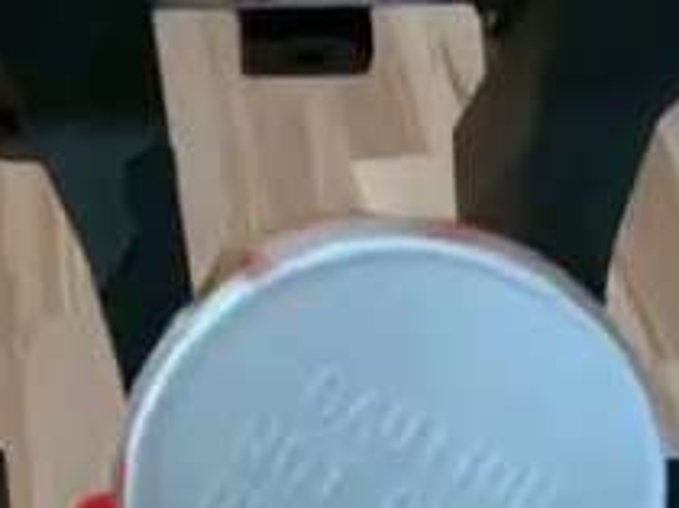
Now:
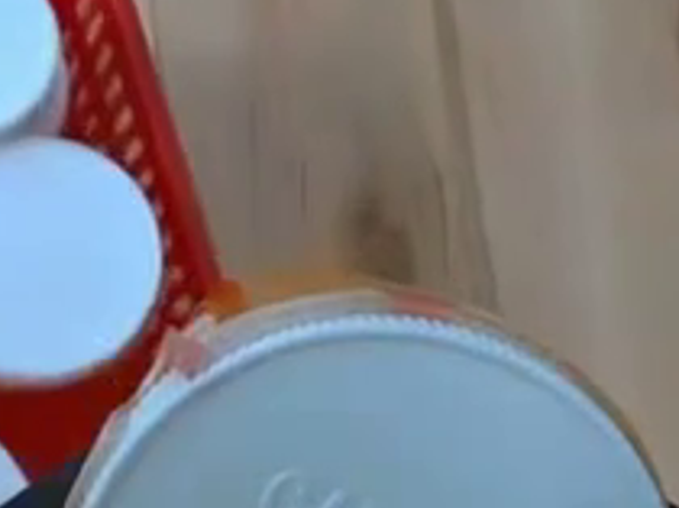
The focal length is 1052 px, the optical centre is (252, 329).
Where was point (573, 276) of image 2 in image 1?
out of view
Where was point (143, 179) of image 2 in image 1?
out of view
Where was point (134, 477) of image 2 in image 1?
moved
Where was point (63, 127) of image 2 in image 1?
out of view
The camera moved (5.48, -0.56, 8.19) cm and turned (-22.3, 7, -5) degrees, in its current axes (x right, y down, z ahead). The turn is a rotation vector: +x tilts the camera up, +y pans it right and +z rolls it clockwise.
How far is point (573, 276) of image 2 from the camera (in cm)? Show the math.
Same point in image 1: out of view, so can't triangulate
Depth ≈ 29.0 cm
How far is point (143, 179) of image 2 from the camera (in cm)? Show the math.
Same point in image 1: out of view, so can't triangulate
Depth ≈ 21.3 cm
